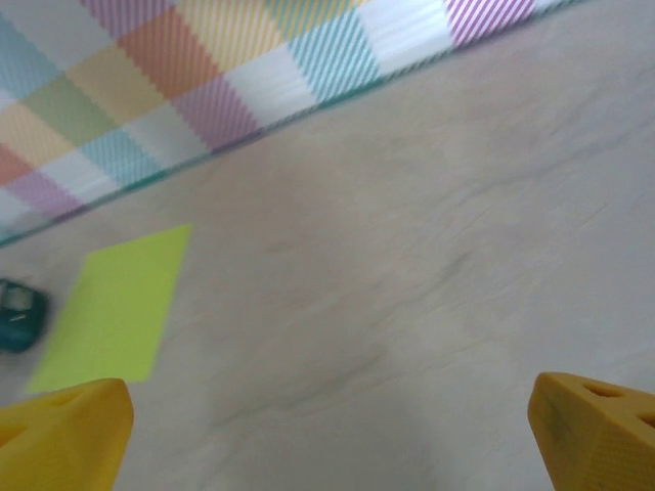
How far apart sideways are the gripper tips and the paper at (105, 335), and in what direction?
=> Left 24.2 cm
